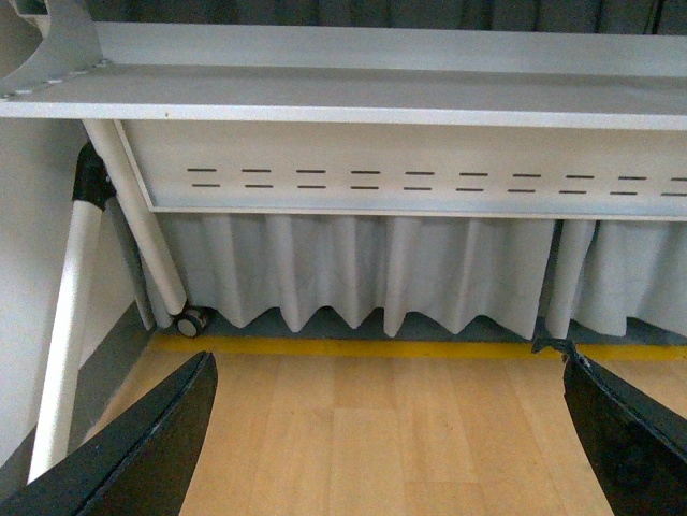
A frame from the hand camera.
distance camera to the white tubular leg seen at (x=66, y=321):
58.3 centimetres.
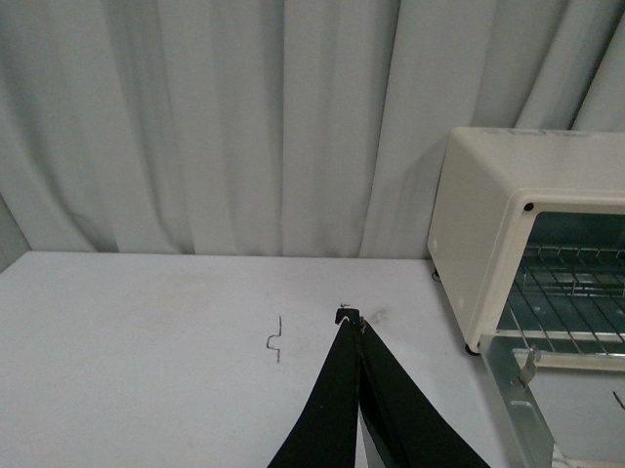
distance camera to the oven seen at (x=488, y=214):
35.7 centimetres.
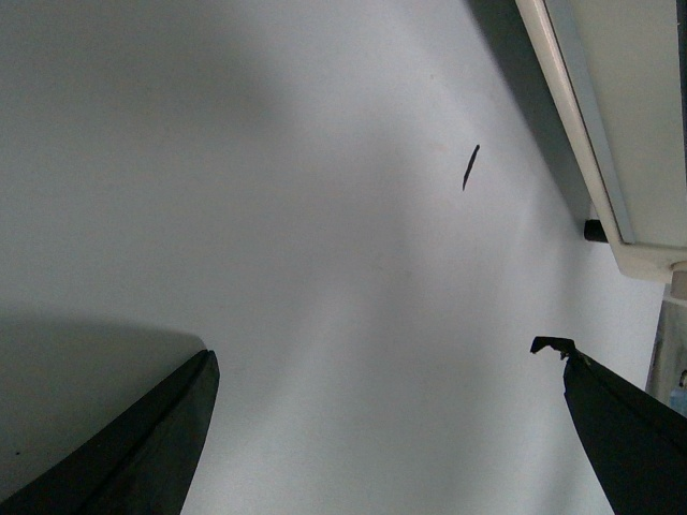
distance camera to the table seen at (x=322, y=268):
12.2 centimetres.
